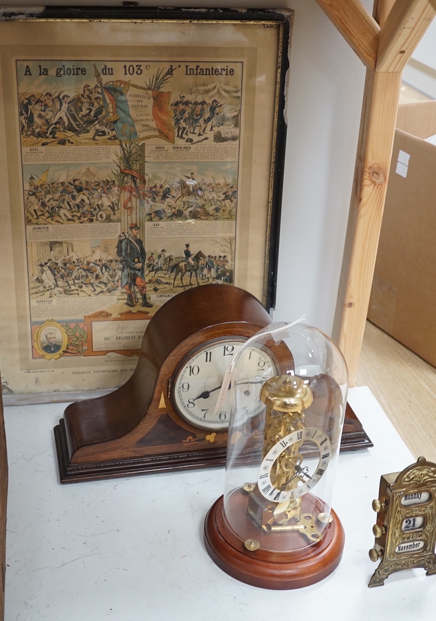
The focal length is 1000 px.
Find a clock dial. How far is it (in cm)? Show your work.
Location: (210, 379)
Endpoints: (176, 408), (269, 352)
Span in pixels = √((269 - 176)² + (408 - 352)²) = 109 px
Real span ≈ 13.3 cm
Distance = focal length × real span / span in pixels = 1000 × 13.3 / 109 = 122.0 cm
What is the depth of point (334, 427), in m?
1.17
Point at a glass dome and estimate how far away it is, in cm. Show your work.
Location: (283, 436)
Endpoints: (272, 550), (294, 325)
Span in pixels = √((294 - 272)² + (550 - 325)²) = 226 px
Real span ≈ 26.0 cm
Distance = focal length × real span / span in pixels = 1000 × 26.0 / 226 = 115.0 cm
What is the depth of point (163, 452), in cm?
125.1
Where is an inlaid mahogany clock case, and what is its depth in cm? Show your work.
Location: (148, 401)
Endpoints: (61, 480), (268, 314)
Span in pixels = √((268 - 61)² + (480 - 314)²) = 265 px
Real span ≈ 33.0 cm
Distance = focal length × real span / span in pixels = 1000 × 33.0 / 265 = 124.5 cm
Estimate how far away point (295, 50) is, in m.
1.29
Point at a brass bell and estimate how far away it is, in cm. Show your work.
Location: (286, 393)
Endpoints: (260, 391), (312, 397)
Span in pixels = √((312 - 260)² + (397 - 391)²) = 52 px
Real span ≈ 5.8 cm
Distance = focal length × real span / span in pixels = 1000 × 5.8 / 52 = 111.5 cm
